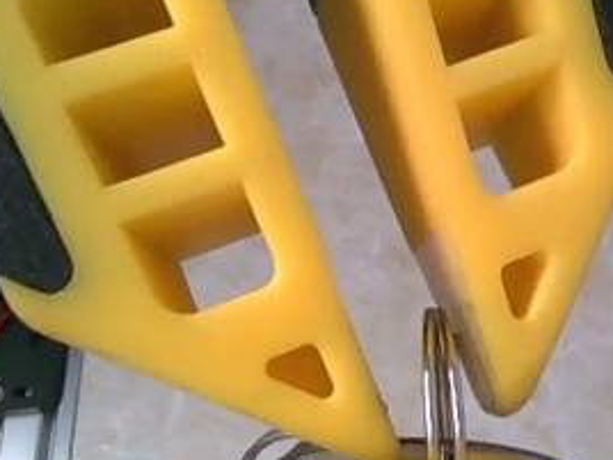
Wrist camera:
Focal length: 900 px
Hey, which is nearer the camera, the point at (x=353, y=314) or the point at (x=502, y=216)?
Out of the point at (x=353, y=314) and the point at (x=502, y=216), closest to the camera is the point at (x=502, y=216).

How far off is the point at (x=504, y=358) from whoever took this picture? In cm, please. No need to be exact.
The distance between the lens and the point at (x=504, y=358) is 9 centimetres.

Where along the depth axis is the point at (x=579, y=145), counting from the camera? In cm, please. No need to be exact.
The scene depth at the point at (x=579, y=145) is 9 centimetres.

Camera-to-point at (x=355, y=346) range? In cm, please. No need to be exact.
Along the camera's viewing axis, the point at (x=355, y=346) is 9 centimetres out.

